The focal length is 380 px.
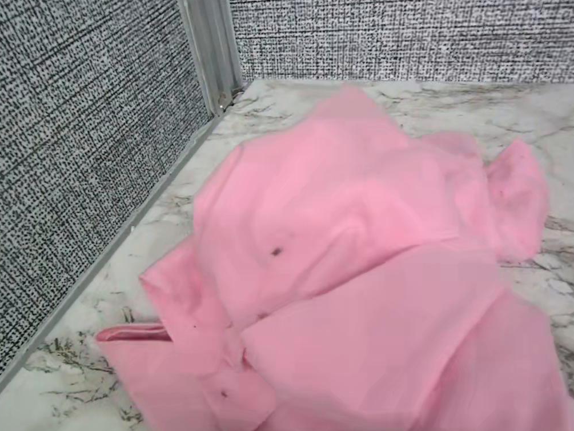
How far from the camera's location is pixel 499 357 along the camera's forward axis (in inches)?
4.87

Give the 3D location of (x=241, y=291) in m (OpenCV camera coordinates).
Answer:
(-0.020, 0.033, 0.168)

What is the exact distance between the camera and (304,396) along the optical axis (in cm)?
12.5

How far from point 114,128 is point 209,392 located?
276 millimetres

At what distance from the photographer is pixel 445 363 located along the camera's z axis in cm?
12.3

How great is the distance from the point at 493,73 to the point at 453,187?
0.880 ft

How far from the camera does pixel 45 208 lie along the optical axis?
0.304m

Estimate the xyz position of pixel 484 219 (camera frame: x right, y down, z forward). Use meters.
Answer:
(0.103, 0.003, 0.205)

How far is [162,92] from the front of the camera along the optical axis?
431 millimetres

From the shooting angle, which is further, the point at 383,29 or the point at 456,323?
the point at 383,29

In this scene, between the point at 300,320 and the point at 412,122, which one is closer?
the point at 300,320

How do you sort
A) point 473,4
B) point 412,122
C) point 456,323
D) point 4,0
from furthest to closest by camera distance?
point 473,4 > point 412,122 > point 4,0 > point 456,323

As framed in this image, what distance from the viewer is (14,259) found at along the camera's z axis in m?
0.281

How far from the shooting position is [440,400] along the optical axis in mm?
116

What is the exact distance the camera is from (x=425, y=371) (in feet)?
0.402

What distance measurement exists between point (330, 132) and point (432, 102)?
0.720 feet

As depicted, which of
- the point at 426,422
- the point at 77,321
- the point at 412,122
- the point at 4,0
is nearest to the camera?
the point at 426,422

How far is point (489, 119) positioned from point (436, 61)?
11.6cm

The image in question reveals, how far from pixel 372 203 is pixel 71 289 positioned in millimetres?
283

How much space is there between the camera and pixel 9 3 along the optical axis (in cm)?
27.6

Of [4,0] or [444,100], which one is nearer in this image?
[4,0]

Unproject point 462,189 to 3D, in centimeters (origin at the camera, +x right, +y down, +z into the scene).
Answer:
(9.4, -1.1, 21.2)

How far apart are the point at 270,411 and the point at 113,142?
0.295 metres
